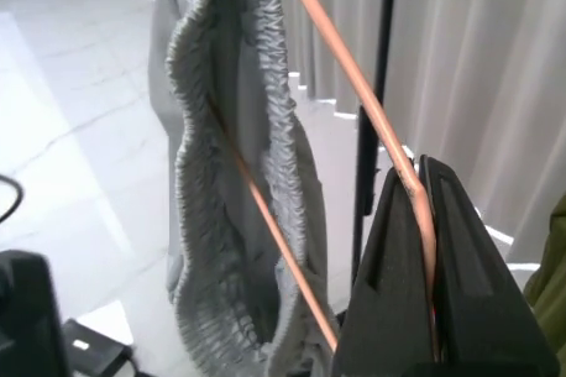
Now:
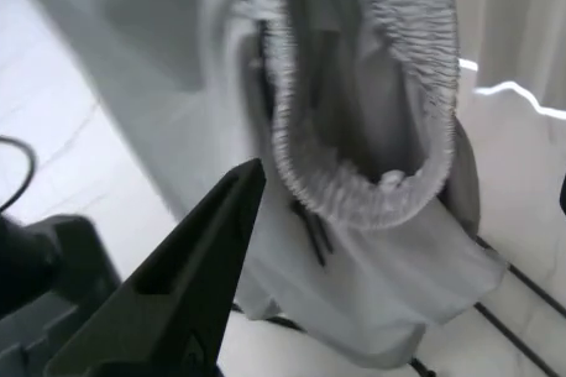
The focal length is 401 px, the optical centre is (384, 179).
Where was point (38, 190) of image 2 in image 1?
out of view
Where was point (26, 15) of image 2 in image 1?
[7, 44]
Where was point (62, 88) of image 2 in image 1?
[21, 119]
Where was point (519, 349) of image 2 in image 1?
out of view
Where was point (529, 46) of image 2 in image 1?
[475, 171]
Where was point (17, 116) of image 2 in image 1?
out of view
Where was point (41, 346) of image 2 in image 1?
out of view
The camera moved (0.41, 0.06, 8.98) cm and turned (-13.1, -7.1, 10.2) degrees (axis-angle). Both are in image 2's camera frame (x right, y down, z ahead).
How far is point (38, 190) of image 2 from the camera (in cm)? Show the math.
In image 1: out of view, so can't triangulate
Depth by eye ≈ 143.2 cm
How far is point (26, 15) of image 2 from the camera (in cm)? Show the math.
In image 1: (7, 44)
Lens distortion: too large to triangulate
Depth by eye ≈ 221.5 cm
